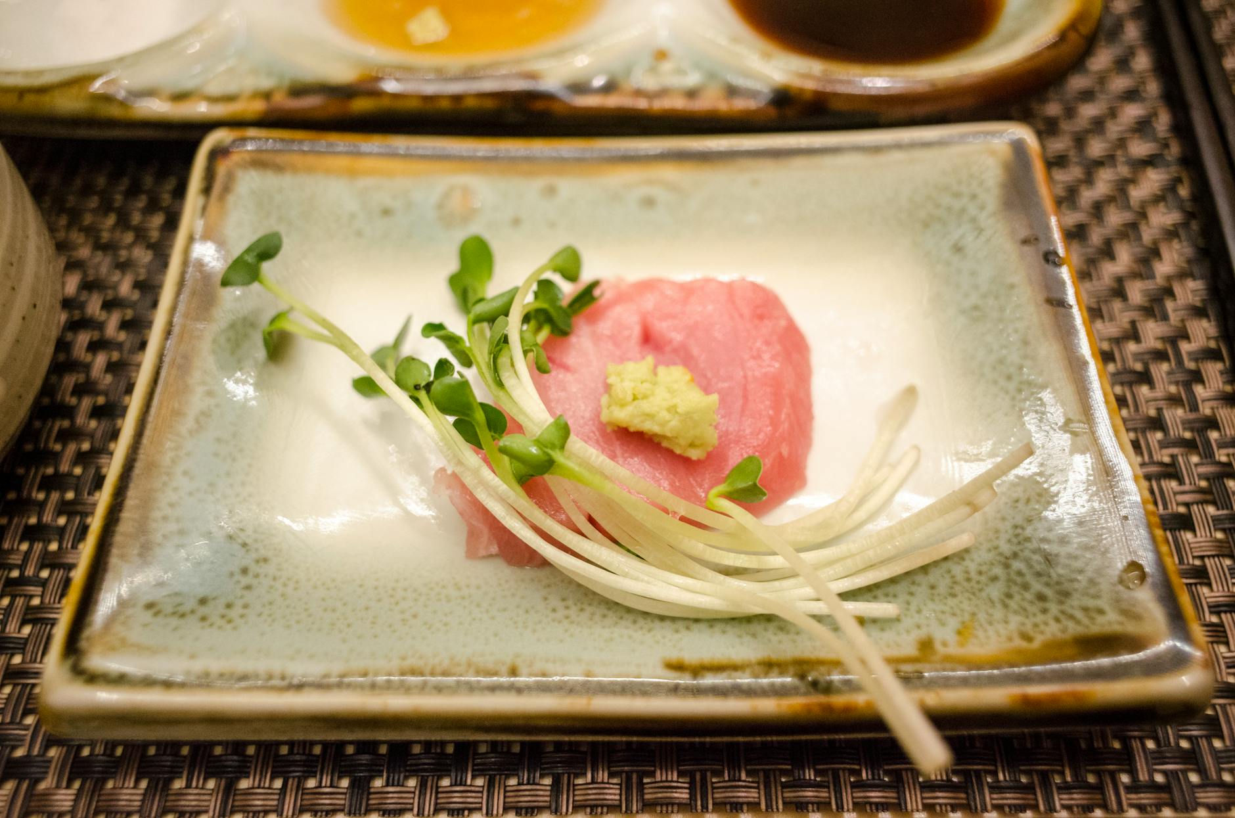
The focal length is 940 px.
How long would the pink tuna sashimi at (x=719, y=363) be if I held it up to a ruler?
55 mm.
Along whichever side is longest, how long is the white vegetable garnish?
110 mm.
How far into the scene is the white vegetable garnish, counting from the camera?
117 mm.
